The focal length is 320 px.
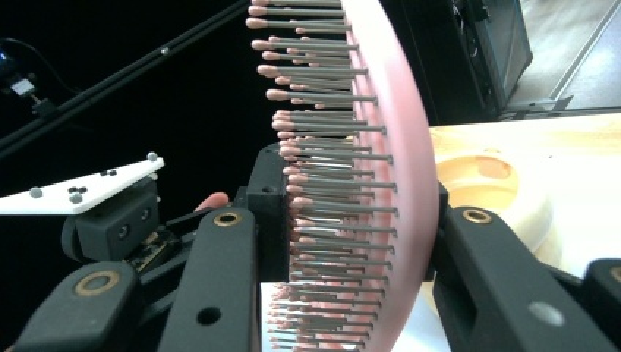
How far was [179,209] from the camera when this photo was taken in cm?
118.8

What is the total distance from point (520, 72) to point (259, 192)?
81.40 inches

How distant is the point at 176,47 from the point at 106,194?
1.023 meters

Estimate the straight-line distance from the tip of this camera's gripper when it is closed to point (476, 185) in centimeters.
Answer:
18.2

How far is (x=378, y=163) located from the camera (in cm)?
8.1

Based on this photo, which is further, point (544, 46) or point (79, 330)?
point (544, 46)

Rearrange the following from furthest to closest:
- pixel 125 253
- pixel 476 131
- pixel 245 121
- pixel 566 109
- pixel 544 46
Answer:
pixel 544 46 > pixel 566 109 > pixel 245 121 > pixel 476 131 > pixel 125 253

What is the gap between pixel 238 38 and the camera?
1177 mm

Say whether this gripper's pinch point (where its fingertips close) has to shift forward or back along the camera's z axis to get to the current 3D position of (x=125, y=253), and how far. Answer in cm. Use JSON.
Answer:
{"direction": "forward", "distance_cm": 7.6}

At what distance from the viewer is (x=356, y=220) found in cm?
8.9

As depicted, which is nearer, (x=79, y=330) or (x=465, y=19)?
(x=79, y=330)

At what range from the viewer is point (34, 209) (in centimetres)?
16.4

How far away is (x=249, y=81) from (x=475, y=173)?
1116 mm

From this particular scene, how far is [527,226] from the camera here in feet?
0.564

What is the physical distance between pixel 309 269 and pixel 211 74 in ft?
3.868

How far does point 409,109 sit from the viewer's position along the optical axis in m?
0.074

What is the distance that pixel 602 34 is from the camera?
176.8 cm

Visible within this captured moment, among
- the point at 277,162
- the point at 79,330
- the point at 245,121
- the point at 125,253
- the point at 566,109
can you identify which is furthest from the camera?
the point at 566,109

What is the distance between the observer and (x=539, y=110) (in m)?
1.510

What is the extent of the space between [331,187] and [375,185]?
0.014 metres

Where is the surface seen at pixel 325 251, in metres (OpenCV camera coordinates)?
(0.005, 0.022, 0.093)

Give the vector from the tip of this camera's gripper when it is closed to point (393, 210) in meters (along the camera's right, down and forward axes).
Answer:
(0.011, 0.002, -0.035)

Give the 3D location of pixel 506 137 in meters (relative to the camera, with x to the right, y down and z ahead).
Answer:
(0.249, -0.049, 0.402)

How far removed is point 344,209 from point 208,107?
117.7 centimetres

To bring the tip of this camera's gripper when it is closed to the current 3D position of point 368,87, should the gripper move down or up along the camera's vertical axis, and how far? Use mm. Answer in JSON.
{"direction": "up", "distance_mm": 29}

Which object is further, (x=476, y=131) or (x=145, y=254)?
(x=476, y=131)

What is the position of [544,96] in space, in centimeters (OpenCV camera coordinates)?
(117.6, -39.9, 158.7)
